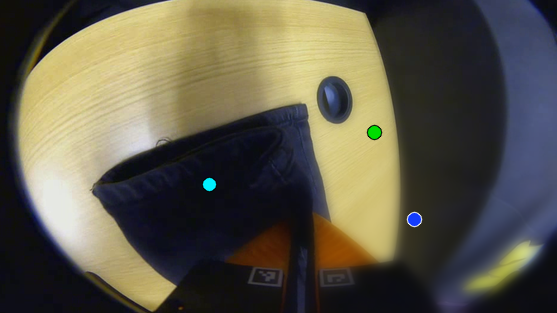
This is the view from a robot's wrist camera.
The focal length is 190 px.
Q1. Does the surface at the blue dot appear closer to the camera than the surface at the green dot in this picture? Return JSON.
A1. {"value": false}

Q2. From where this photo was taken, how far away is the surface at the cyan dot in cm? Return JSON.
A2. {"value_cm": 14.8}

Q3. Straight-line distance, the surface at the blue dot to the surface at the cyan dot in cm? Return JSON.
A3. {"value_cm": 47.2}

